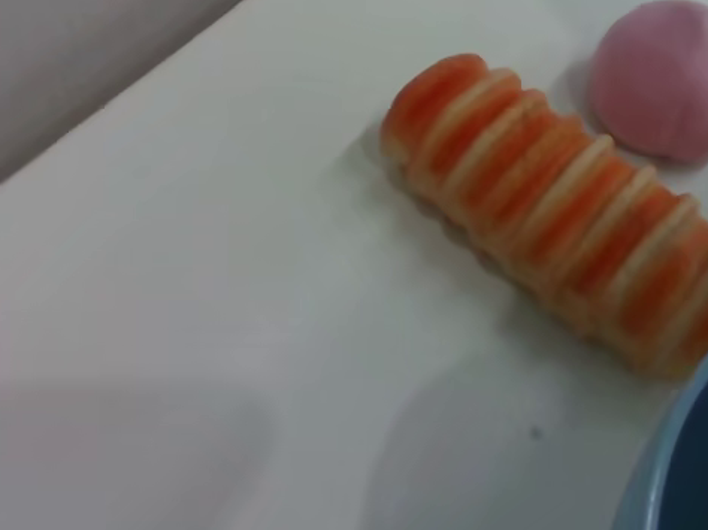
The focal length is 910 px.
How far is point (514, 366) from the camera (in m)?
0.309
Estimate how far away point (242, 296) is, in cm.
31.3
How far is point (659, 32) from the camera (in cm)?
34.5
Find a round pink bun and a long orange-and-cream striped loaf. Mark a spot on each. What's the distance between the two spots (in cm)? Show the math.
Round pink bun: at (675, 78), depth ≈ 33.7 cm
Long orange-and-cream striped loaf: at (569, 212), depth ≈ 30.2 cm
Difference in the image plane ≈ 6.7 cm
Depth difference = 33.7 - 30.2 = 3.5 cm
Straight-line distance = sqrt(difference in the image plane^2 + depth difference^2) = sqrt(6.7^2 + 3.5^2) = 7.6 cm
